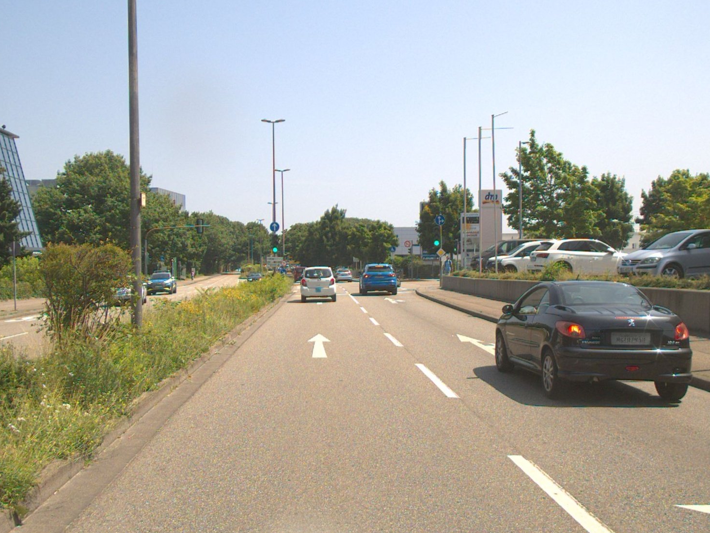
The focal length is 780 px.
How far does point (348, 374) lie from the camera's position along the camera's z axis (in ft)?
37.5

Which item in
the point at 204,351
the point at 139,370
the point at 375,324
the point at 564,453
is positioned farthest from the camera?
the point at 375,324

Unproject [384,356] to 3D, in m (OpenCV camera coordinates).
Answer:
(0.51, 1.50, 13.79)

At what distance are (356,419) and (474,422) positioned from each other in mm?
1193

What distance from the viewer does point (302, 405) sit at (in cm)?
882

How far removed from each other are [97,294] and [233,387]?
2.07 meters

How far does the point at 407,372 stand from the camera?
11.6m

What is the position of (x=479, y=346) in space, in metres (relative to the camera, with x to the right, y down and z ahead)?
(2.45, 1.51, 15.54)

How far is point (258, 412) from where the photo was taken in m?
8.40

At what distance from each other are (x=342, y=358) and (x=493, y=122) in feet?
79.2

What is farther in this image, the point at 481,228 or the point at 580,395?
the point at 481,228

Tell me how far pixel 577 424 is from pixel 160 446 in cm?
415

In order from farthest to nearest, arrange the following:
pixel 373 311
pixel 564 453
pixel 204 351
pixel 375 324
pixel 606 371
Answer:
pixel 373 311
pixel 375 324
pixel 204 351
pixel 606 371
pixel 564 453

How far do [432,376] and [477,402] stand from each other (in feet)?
6.95

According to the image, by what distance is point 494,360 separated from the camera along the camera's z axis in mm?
13292

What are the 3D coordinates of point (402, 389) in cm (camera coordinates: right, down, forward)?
(61, 151, 1007)

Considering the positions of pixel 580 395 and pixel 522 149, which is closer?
pixel 580 395

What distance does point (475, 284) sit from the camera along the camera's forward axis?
36974mm

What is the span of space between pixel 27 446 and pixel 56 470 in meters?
0.24

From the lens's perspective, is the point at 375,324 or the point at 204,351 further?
the point at 375,324

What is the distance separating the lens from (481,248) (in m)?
38.3

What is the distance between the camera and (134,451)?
21.6ft

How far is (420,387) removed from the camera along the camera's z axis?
10327 mm
